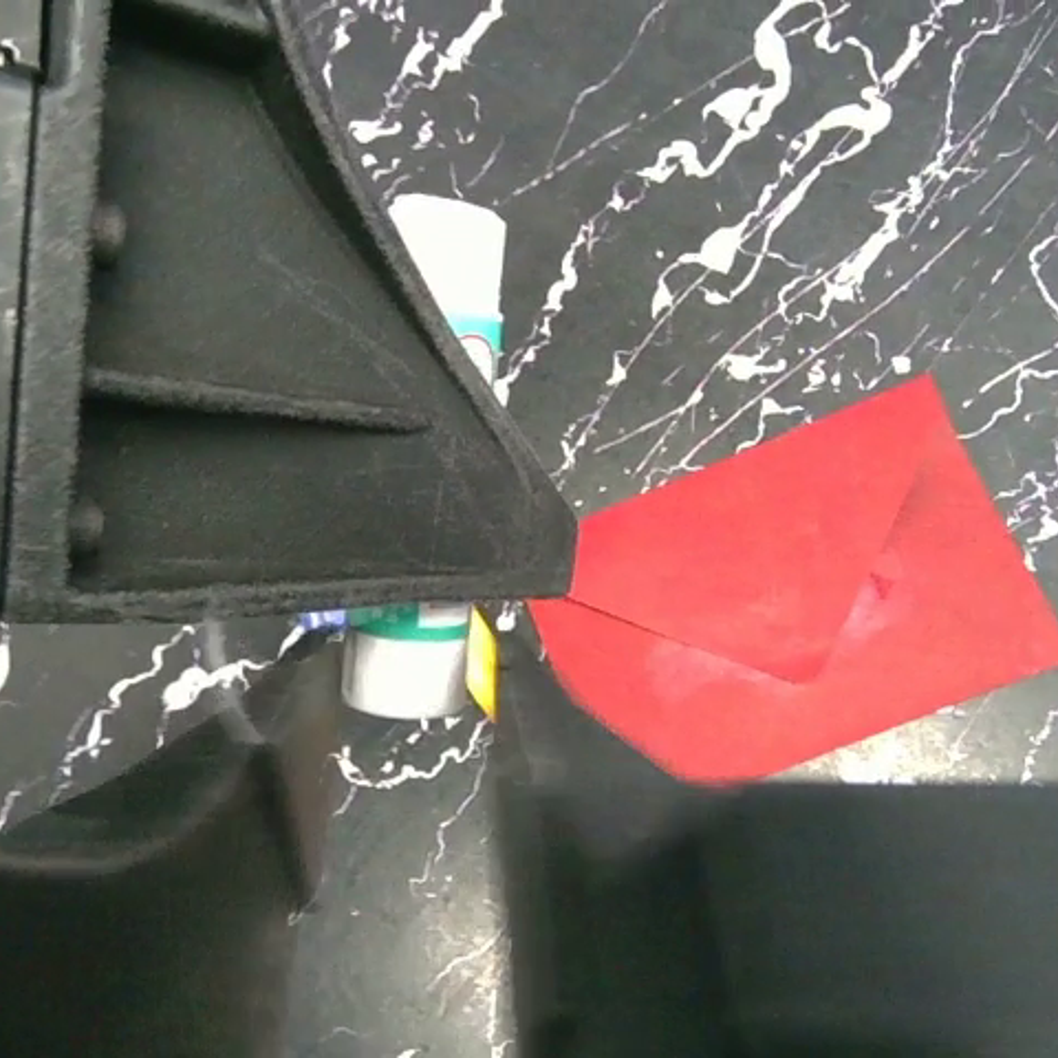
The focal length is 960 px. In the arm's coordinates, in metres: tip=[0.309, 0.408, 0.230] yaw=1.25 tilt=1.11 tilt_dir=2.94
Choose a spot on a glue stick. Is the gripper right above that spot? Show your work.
Glue stick: at (400, 682)
Where the gripper would land: (407, 651)
Gap right in the image ≈ 0.002 m
Gap up in the image ≈ -0.005 m
Image right, in the arm's axes = (cos(yaw), sin(yaw)) = (cos(1.25), sin(1.25)) = (0.315, 0.949)
Image up, in the arm's axes = (-sin(yaw), cos(yaw)) = (-0.949, 0.315)
Move = gap right * image right + gap up * image up = 0.002 * (0.315, 0.949) + (-0.005) * (-0.949, 0.315) = (0.005, 0.000) m
Target = tip + move = (0.309, 0.408) + (0.005, 0.000) = (0.314, 0.408) m
Distance to move = sqrt(0.005^2 + 0.000^2) = 0.005 m
Lined up (within 0.02 m)? 0.005 < 0.02, so yes
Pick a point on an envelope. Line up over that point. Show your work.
Envelope: at (803, 600)
Where the gripper would land: (407, 651)
Gap right in the image ≈ 0.088 m
Gap up in the image ≈ 0.037 m
Image right, in the arm's axes = (cos(yaw), sin(yaw)) = (cos(1.25), sin(1.25)) = (0.315, 0.949)
Image up, in the arm's axes = (-sin(yaw), cos(yaw)) = (-0.949, 0.315)
Move = gap right * image right + gap up * image up = 0.088 * (0.315, 0.949) + 0.037 * (-0.949, 0.315) = (-0.007, 0.095) m
Target = tip + move = (0.309, 0.408) + (-0.007, 0.095) = (0.302, 0.503) m
Distance to move = sqrt((-0.007)^2 + 0.095^2) = 0.095 m
Lined up already (within 0.02 m)? 0.095 >= 0.02, so no
